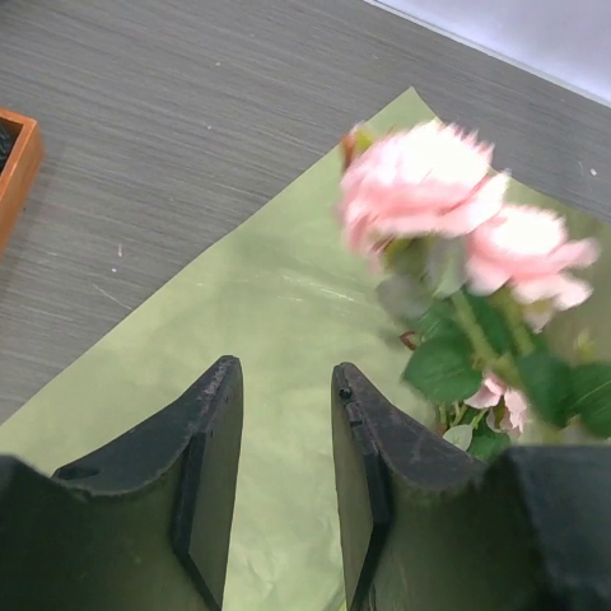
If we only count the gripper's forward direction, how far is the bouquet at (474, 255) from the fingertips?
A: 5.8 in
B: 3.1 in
B
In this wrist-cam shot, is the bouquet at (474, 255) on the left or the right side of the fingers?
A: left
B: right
B
